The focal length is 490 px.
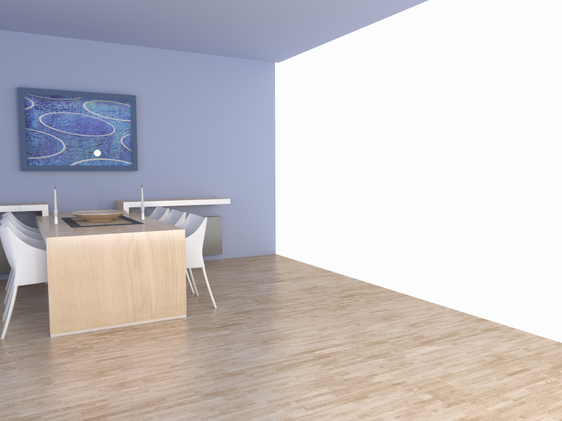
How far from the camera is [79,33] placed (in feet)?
17.5

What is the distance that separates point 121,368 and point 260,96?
15.1 feet

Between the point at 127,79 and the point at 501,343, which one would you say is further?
the point at 127,79

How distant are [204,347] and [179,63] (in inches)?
160

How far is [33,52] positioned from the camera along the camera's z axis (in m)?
5.35

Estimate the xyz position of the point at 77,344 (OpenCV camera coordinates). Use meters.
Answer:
(-1.39, 0.92, 3.33)

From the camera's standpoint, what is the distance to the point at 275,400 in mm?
2499

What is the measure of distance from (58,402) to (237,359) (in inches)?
40.6

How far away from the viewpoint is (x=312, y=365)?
295cm

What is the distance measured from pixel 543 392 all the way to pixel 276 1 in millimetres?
3648

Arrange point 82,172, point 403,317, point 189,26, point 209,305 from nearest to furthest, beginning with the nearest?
point 403,317 → point 209,305 → point 189,26 → point 82,172

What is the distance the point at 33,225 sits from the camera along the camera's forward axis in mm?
5469

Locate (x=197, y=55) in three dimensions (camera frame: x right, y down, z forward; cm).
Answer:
(-107, -199, 624)

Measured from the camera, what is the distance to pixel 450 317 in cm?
393

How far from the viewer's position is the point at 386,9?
15.0 ft

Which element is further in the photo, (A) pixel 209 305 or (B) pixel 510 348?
(A) pixel 209 305

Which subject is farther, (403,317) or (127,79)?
(127,79)

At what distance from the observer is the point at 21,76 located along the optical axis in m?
5.32

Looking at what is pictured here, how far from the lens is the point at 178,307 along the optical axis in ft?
12.8

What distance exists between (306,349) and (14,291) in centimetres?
212

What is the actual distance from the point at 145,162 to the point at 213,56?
165cm

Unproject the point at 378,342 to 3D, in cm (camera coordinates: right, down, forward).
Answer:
(67, 91, 334)

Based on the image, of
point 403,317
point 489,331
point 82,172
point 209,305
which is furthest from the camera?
point 82,172
